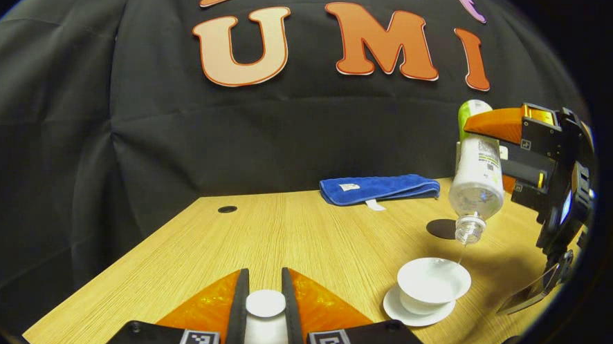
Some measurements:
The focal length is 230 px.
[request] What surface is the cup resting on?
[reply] It is on a saucer on a light wood-grain table.
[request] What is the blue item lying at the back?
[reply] A folded blue cloth or towel
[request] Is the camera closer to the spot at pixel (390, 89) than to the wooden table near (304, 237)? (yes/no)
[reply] no
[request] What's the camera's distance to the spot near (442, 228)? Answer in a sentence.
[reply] The camera depth at the spot near (442, 228) is 15.2 inches.
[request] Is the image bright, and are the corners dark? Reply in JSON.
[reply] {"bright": true, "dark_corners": true}
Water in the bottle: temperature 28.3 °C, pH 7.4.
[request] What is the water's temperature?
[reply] 28.3 °C
